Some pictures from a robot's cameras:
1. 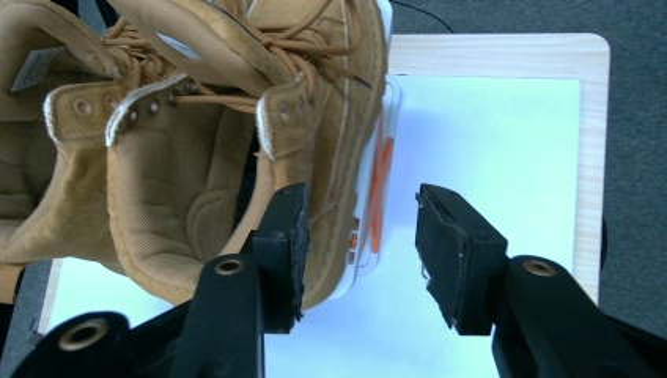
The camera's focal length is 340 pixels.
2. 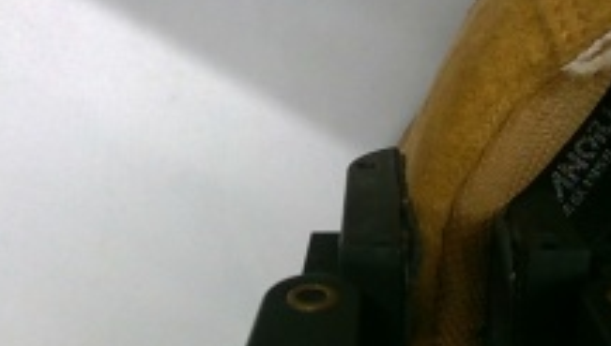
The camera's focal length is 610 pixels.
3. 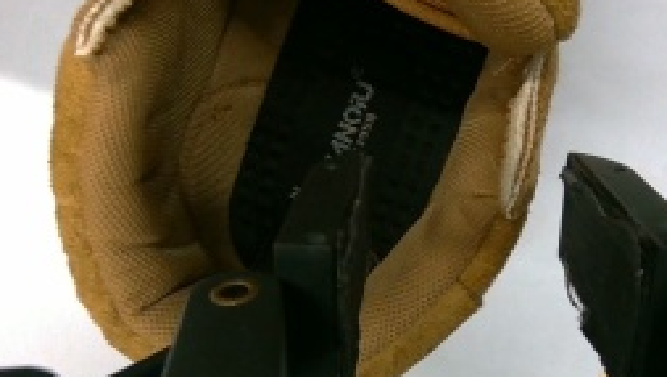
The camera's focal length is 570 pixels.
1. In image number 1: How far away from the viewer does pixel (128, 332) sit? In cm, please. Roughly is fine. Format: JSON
{"value_cm": 6}
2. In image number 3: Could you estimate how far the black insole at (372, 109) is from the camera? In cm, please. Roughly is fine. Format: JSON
{"value_cm": 21}
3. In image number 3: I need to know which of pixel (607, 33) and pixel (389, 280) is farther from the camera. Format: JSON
{"value": "pixel (607, 33)"}
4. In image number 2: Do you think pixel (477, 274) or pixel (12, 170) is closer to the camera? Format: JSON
{"value": "pixel (477, 274)"}
